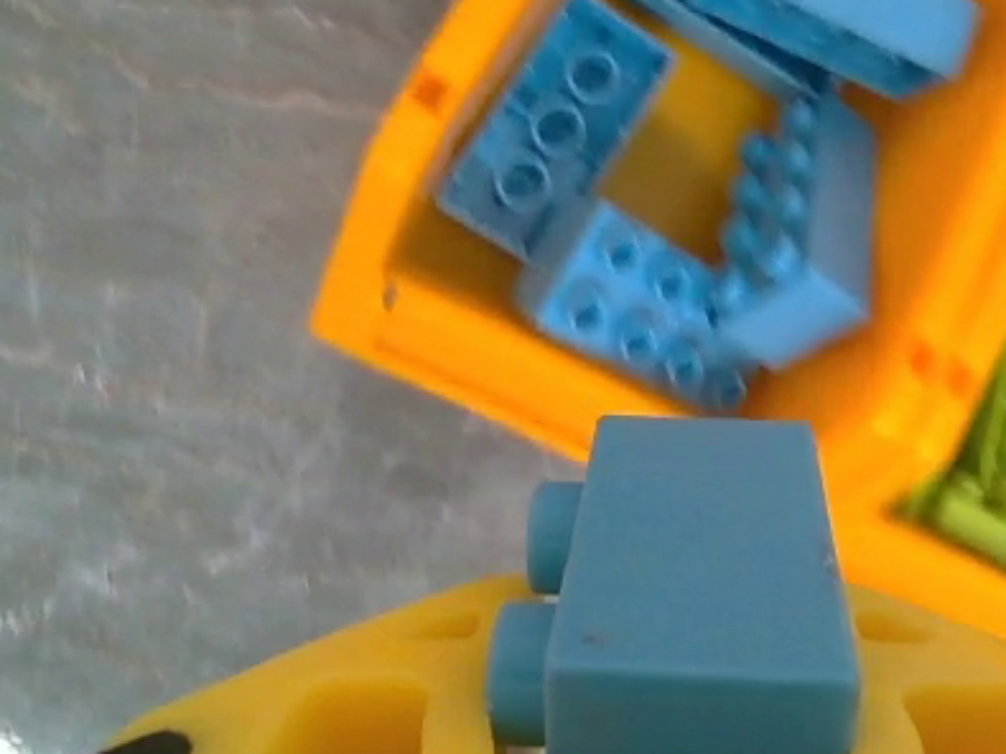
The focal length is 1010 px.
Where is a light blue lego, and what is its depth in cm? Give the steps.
Position in the image: (694, 625)
Opposite edges: (492, 643), (854, 643)
Size in pixels = 854 - 492 = 362 px
Real size ≈ 2.6 cm
Distance = focal length * real size / size in pixels = 1010 * 2.6 / 362 = 7.3 cm
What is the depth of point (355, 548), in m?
0.259
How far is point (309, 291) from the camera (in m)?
0.258
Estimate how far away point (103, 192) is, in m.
0.247
